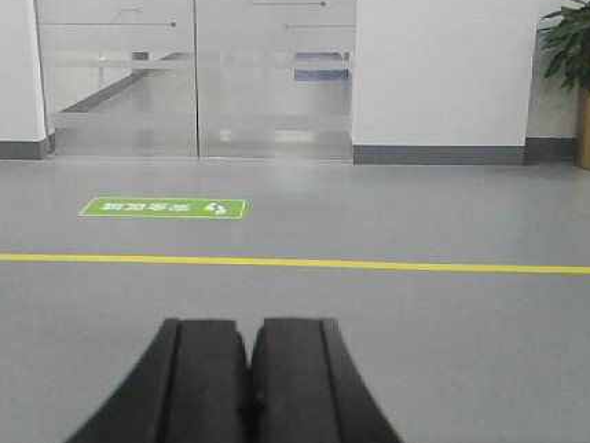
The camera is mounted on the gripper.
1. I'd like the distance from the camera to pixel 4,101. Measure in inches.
Somewhere near 144 in.
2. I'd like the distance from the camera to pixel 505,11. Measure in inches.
Somewhere near 140 in.
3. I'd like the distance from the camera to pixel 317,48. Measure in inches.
Somewhere near 144 in.
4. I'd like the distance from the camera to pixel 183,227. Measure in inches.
Somewhere near 110 in.
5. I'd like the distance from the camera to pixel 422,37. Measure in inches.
Somewhere near 141 in.
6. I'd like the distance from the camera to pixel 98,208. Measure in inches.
Somewhere near 119 in.
